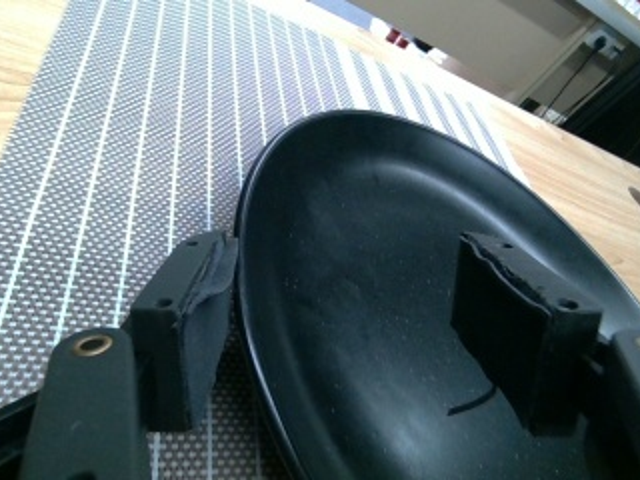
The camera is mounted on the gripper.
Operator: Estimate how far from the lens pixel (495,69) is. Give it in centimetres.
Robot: The camera sees pixel (495,69) at a depth of 173.3 cm.
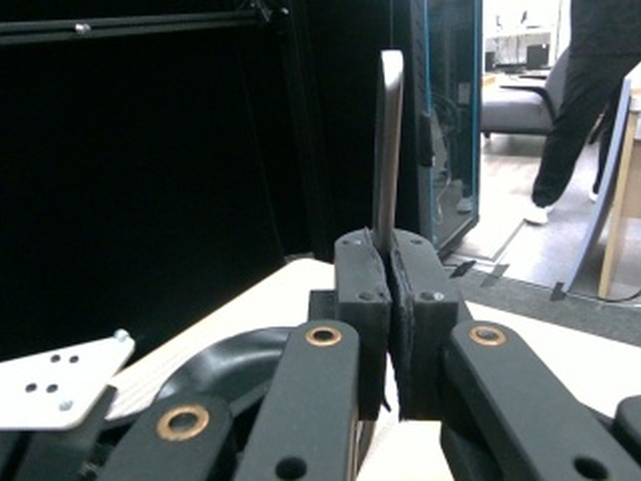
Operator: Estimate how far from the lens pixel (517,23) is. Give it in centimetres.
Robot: The camera sees pixel (517,23) at a depth of 497.2 cm.
